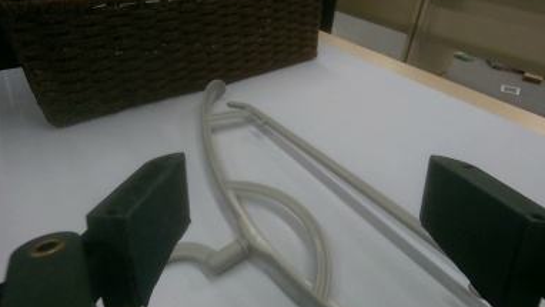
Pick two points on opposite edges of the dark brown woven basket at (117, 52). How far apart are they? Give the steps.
Real span ≈ 37.4 cm
Edges: (16, 51), (316, 51)
Span in pixels = 316 - 16 = 300 px
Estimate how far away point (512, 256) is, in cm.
6.7
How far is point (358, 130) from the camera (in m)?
0.346
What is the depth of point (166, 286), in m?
0.197
